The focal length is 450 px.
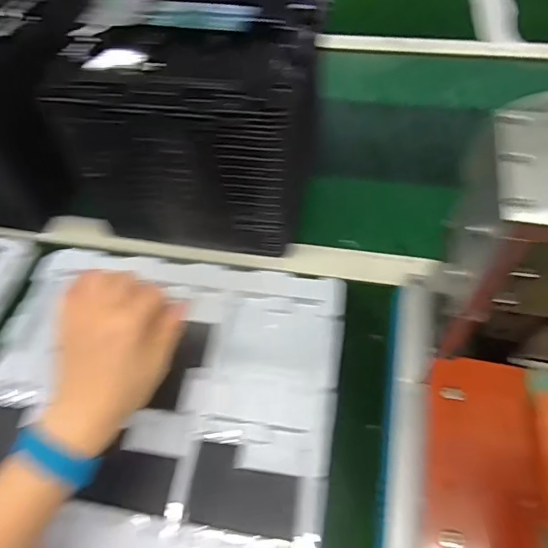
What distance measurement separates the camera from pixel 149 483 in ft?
1.162

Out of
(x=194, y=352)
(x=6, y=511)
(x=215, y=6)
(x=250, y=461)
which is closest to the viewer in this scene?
(x=6, y=511)

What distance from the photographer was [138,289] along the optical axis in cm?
34.9

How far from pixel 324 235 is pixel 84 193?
10.64 inches

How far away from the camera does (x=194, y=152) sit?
0.395 m

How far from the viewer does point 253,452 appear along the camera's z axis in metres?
0.372

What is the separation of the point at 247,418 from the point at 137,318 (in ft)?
0.437

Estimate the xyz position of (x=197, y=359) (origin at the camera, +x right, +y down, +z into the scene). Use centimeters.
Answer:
(-7.1, 7.9, 41.5)

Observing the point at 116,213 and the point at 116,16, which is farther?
the point at 116,213

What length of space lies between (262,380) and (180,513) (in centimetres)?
12.6

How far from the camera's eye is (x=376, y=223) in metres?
0.527

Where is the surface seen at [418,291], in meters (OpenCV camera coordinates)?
(0.120, 0.015, 0.386)

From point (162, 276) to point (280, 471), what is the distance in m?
0.224

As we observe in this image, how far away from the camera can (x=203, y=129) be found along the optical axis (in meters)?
0.374

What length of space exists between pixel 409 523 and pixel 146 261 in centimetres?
34.3

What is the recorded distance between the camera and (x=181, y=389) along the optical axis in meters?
0.398

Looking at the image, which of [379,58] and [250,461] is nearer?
[250,461]

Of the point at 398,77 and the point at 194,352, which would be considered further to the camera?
the point at 398,77

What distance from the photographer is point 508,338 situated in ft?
0.971

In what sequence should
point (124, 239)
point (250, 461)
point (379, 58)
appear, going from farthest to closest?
point (379, 58) → point (124, 239) → point (250, 461)

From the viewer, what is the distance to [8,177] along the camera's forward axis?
1.538 ft

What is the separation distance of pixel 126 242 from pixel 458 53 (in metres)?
0.549

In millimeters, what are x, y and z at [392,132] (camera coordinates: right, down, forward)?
(158, -189, 620)
